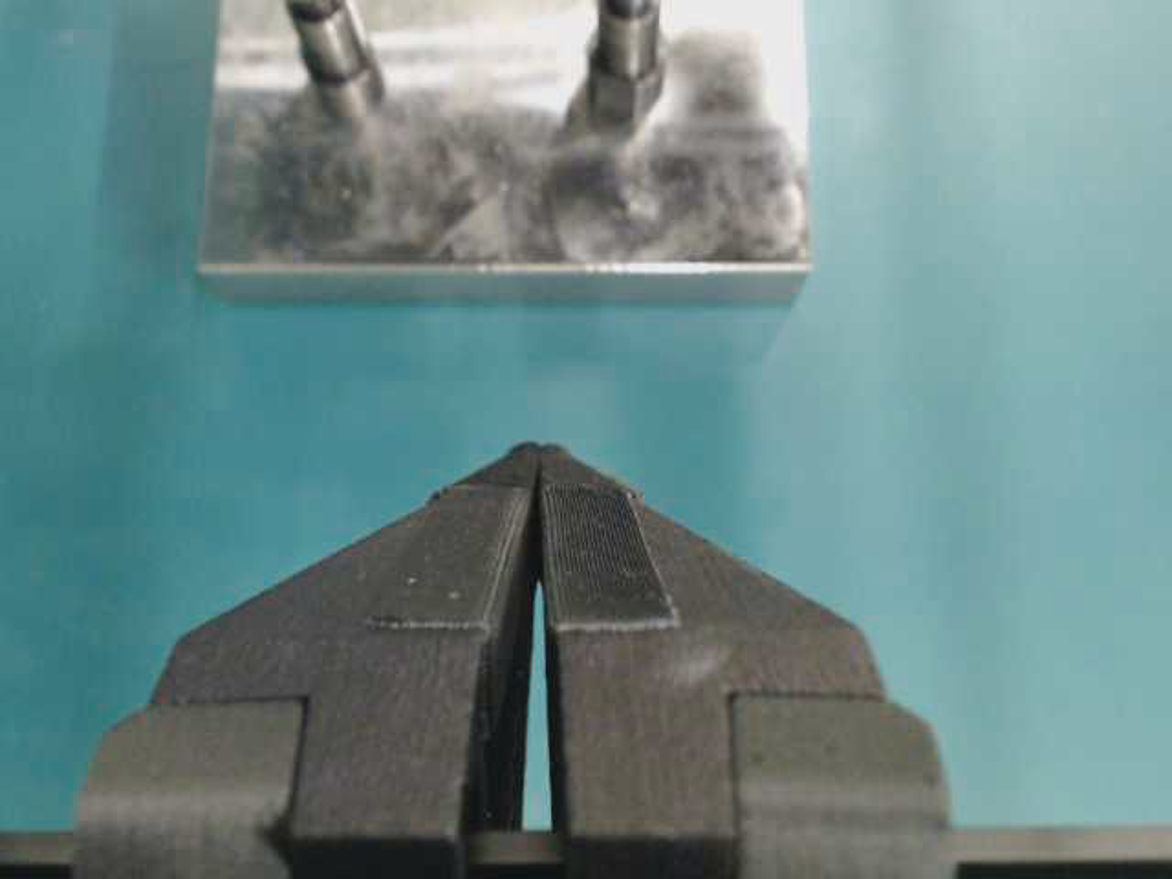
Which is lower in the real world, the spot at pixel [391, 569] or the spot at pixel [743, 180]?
the spot at pixel [743, 180]
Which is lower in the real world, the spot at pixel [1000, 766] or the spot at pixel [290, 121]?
the spot at pixel [1000, 766]
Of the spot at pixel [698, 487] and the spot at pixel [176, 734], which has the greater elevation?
the spot at pixel [176, 734]
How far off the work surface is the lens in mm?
291 millimeters
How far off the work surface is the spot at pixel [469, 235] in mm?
23 millimeters
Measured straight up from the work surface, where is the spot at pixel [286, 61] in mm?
24 millimeters
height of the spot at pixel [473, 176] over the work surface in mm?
23 millimeters
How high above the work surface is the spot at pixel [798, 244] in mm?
23 millimeters
